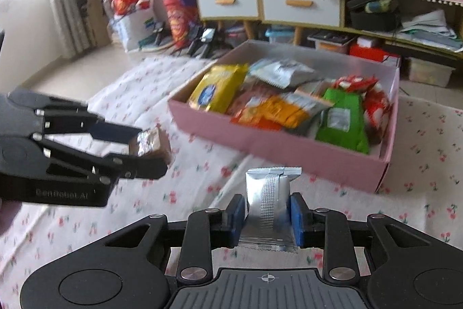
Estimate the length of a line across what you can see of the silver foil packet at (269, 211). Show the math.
Physical span ≈ 4.5 cm
Endpoints: (268, 249), (272, 167)
Apparent span = √((272 − 268)² + (249 − 167)²) = 82 px
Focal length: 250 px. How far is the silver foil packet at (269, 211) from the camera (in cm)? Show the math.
Depth = focal length × physical span / apparent span = 250 × 4.5 / 82 = 13.7 cm
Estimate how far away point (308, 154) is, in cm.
23.3
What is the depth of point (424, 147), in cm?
26.5
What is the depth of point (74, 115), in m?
0.167
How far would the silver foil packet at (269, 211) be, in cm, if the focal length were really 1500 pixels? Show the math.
Depth = focal length × physical span / apparent span = 1500 × 4.5 / 82 = 82.3 cm
